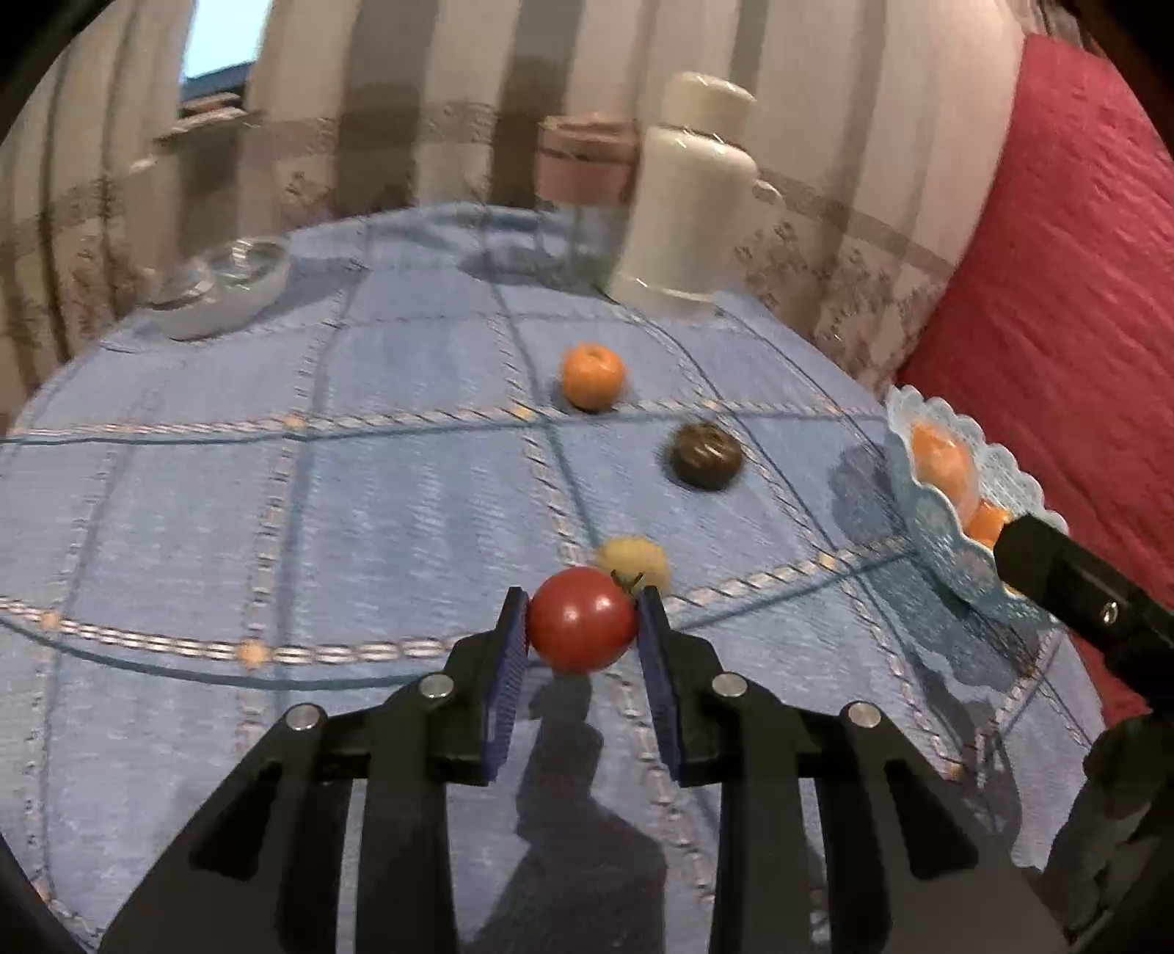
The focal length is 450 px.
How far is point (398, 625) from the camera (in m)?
0.145
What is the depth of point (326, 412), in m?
0.218
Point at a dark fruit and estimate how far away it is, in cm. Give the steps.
Position in the image: (705, 457)
Opposite edges: (673, 433), (734, 480)
Size in the image = √((734 - 673)² + (480 - 433)²) = 77 px
Actual size ≈ 4.0 cm
Distance from the camera = focal length × actual size / size in the image = 450 × 4.0 / 77 = 23.4 cm
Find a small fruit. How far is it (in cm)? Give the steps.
Position in the image: (633, 562)
Opposite edges: (595, 563), (670, 566)
Size in the image = √((670 - 595)² + (566 - 563)²) = 75 px
Actual size ≈ 2.8 cm
Distance from the camera = focal length × actual size / size in the image = 450 × 2.8 / 75 = 16.8 cm
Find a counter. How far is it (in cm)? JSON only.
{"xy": [294, 514], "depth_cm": 16.8}
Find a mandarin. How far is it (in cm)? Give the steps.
Position in the image: (593, 376)
Opposite edges: (592, 343), (592, 413)
Size in the image = 413 - 343 = 70 px
Actual size ≈ 4.1 cm
Distance from the camera = focal length × actual size / size in the image = 450 × 4.1 / 70 = 26.4 cm
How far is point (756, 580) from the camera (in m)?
0.189
